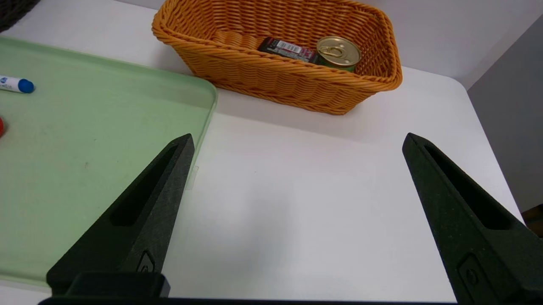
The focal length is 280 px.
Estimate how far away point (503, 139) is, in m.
0.68
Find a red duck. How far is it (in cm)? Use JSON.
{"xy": [1, 127], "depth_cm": 28.2}
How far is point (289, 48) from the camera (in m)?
0.37
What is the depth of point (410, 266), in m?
0.28
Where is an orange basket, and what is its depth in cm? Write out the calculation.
Pixel: (275, 80)
Endpoints: (180, 57), (399, 57)
Apparent size = 399 - 180 = 219 px
Physical size ≈ 26.7 cm
Distance = focal length × physical size / apparent size = 280 × 26.7 / 219 = 34.1 cm
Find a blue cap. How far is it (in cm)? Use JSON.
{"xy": [26, 86], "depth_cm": 31.5}
